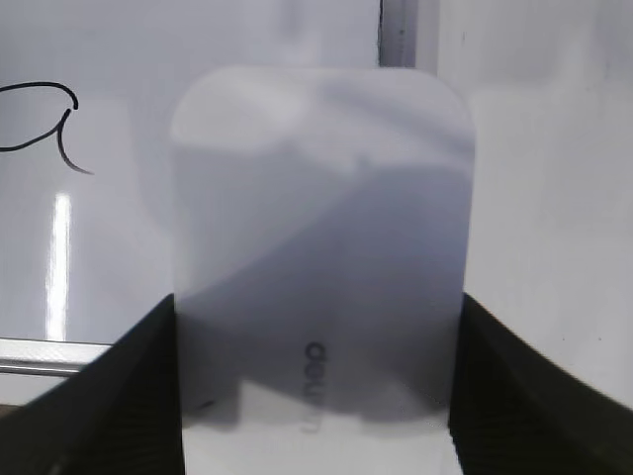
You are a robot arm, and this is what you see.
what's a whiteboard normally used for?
Writing and drawing with erasable markers.
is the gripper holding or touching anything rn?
It looks like it has a pale, rounded, blurry object between its dark fingers.
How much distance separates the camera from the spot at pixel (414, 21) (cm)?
24.6 centimeters
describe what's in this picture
A pale rounded object sits up close between two dark gripper fingers, with a glossy white board-like surface behind it that has a curvy black line on the left.
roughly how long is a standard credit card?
A standard credit card is about 8.6 cm long.
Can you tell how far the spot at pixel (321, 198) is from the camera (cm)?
10.3 centimeters
